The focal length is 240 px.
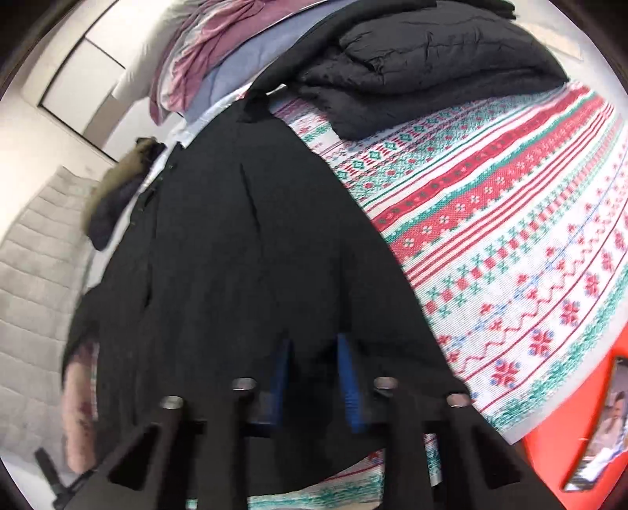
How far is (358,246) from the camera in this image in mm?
170

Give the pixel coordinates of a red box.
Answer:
(580, 440)

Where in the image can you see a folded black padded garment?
(423, 66)

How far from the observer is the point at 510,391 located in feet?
0.339

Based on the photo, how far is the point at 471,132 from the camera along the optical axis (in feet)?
0.574

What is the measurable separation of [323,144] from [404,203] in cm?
14.2

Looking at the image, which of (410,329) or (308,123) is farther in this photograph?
(308,123)

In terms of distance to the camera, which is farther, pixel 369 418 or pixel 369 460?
pixel 369 460

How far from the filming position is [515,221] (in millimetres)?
135

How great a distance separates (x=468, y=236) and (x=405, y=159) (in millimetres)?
100

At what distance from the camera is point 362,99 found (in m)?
0.209

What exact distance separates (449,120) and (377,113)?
0.080 meters

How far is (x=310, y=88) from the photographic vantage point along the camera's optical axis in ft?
0.868

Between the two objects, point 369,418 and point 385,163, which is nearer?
point 369,418

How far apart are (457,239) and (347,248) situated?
3.32 inches

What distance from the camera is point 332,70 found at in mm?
210

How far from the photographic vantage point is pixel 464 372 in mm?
126

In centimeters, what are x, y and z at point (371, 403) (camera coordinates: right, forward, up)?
(1.9, 7.3, -4.4)

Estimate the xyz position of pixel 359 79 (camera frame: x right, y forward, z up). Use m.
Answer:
(0.045, 0.186, 0.199)
